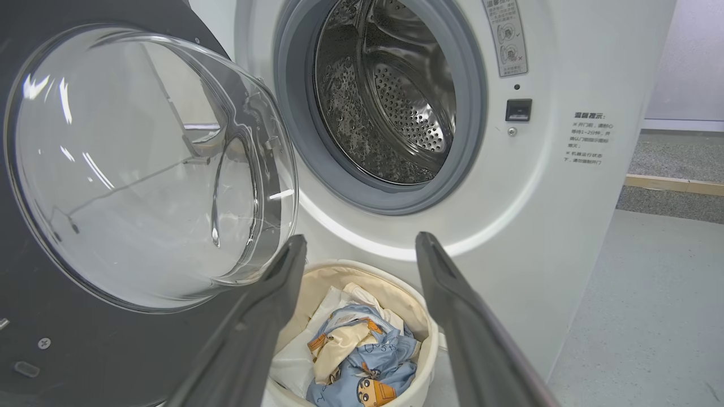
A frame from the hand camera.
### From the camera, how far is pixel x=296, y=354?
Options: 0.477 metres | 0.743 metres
0.477 metres

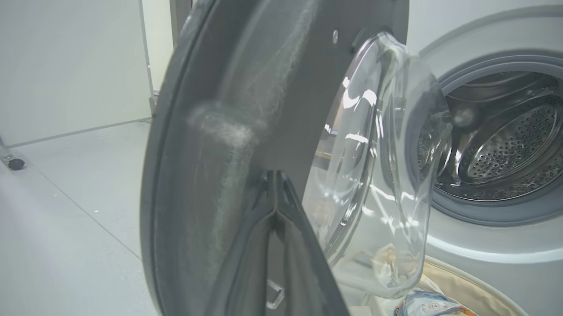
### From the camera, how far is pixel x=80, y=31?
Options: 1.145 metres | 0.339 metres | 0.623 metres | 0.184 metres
1.145 metres

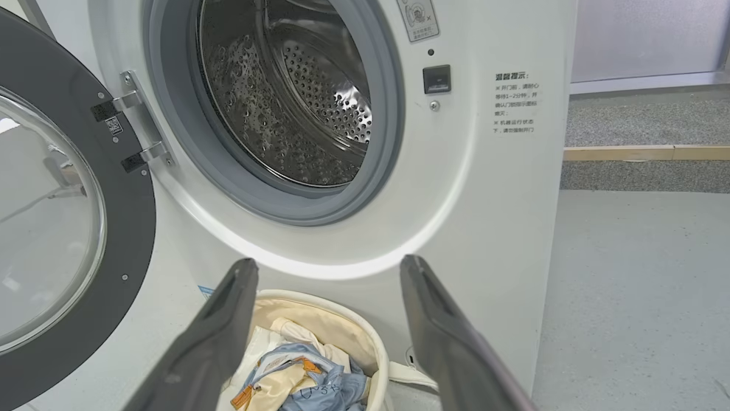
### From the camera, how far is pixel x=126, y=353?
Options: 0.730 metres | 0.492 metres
0.730 metres

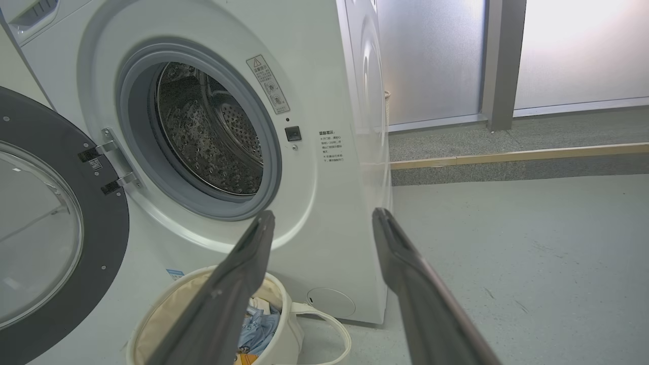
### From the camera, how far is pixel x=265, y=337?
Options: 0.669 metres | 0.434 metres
0.434 metres

